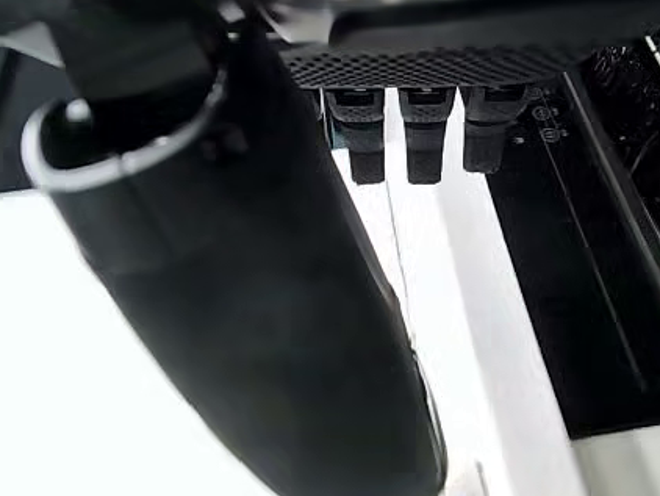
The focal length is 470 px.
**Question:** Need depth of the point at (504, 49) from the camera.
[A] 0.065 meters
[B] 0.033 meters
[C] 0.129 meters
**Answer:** [A]

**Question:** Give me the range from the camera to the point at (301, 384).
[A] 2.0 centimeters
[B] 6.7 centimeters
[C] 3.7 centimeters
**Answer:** [B]

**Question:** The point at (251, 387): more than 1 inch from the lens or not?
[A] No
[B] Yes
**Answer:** [B]

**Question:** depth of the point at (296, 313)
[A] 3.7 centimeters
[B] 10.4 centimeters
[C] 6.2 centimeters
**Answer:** [C]

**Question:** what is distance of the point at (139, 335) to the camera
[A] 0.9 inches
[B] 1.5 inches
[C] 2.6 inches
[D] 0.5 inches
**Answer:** [C]

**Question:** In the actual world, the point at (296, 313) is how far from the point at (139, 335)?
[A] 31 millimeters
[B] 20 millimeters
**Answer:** [B]

